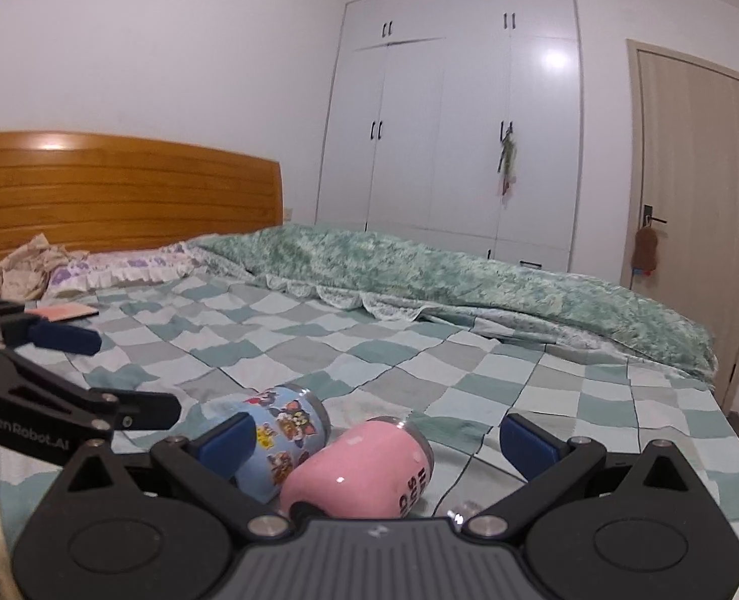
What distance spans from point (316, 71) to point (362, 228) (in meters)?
1.24

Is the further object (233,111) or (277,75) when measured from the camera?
(277,75)

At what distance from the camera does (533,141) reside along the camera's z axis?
6.097ft

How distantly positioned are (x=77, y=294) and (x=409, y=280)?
99.7 cm

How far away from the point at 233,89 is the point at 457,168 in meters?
1.40

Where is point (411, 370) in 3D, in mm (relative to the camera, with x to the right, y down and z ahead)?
(69, 116, 608)

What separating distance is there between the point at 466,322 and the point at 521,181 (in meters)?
1.42

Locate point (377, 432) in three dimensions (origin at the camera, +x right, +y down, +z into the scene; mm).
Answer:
(6, 102, 278)

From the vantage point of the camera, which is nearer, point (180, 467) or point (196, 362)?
point (180, 467)

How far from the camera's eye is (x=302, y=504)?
0.22 metres

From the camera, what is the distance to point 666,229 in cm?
152.8

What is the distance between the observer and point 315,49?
2265mm

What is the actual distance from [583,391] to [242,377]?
1.830 ft

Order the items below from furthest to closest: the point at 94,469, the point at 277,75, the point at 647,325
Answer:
the point at 277,75 > the point at 647,325 > the point at 94,469

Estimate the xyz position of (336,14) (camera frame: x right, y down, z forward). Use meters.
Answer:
(-0.274, -2.267, 2.326)

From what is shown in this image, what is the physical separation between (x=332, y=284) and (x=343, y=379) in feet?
2.03

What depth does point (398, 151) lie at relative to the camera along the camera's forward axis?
229.5 centimetres

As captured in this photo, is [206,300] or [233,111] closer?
[206,300]

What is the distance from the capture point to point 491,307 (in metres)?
0.90

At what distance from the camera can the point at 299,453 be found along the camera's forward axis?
287 millimetres

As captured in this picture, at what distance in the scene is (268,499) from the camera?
0.837 feet

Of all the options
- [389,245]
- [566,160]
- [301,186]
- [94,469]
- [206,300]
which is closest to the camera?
[94,469]

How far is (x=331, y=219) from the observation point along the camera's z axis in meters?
2.61
